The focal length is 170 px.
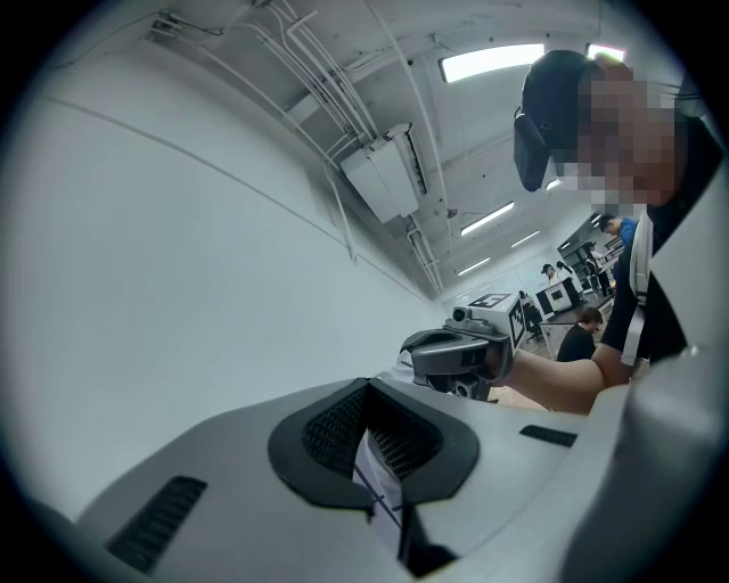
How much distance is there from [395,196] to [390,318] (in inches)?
57.08

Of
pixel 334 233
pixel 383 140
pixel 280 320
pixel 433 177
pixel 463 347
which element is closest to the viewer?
pixel 463 347

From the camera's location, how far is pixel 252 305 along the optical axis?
1.324ft

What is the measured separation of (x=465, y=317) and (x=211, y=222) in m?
0.639

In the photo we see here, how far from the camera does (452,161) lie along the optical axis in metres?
2.266

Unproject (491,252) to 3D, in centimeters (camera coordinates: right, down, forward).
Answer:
(495.8, -160.8, 572.9)

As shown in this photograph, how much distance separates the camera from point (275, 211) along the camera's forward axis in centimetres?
66.8

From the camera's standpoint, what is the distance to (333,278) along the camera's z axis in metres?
0.838

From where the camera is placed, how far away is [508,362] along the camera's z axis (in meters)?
0.160

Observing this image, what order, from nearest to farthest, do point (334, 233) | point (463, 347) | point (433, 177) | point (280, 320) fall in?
point (463, 347) → point (280, 320) → point (334, 233) → point (433, 177)

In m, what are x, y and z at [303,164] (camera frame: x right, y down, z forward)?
(-0.537, -1.149, 1.278)

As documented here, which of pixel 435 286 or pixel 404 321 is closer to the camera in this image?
pixel 404 321

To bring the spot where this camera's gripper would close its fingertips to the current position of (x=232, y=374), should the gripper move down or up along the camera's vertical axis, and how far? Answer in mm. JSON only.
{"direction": "down", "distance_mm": 113}

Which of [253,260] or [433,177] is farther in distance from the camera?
[433,177]

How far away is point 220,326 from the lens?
308mm

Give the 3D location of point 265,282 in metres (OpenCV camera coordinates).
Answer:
(-0.294, -0.032, 0.477)

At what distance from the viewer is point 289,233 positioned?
69.5cm

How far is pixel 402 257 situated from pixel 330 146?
2.902 meters

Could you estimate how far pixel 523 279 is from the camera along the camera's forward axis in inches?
203.06

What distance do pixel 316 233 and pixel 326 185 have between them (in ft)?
3.300

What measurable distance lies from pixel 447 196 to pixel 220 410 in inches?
160.21

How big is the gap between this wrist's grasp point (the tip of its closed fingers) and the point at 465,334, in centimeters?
14.7

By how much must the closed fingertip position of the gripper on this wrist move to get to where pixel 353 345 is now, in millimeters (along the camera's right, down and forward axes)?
(-52, 168, 602)

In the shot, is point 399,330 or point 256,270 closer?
point 256,270

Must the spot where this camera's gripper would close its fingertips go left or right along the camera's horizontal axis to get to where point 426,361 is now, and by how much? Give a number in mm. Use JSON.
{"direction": "right", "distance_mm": 51}

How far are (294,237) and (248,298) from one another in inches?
15.91

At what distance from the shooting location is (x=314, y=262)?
0.766 metres
